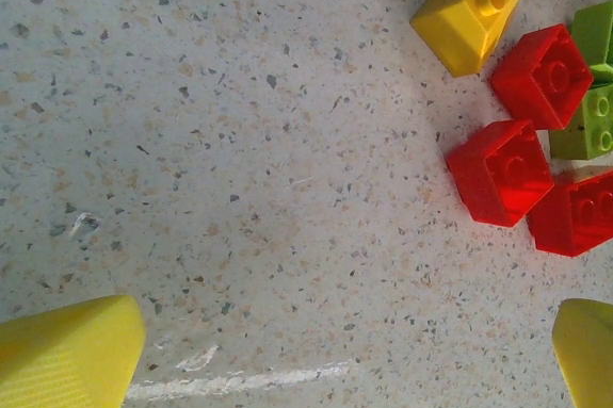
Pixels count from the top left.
1. After turning this image 90 degrees to the right, is the yellow lego located at (463, 18) in the top or bottom half?
bottom
2. A scan reads the image's pixels row by row starting from the top. Which does it reach first, the red lego located at (498, 167) or the yellow lego located at (463, 18)?
the yellow lego
3. To grab the yellow lego located at (463, 18), should the gripper move toward the right or left side of the image?
right
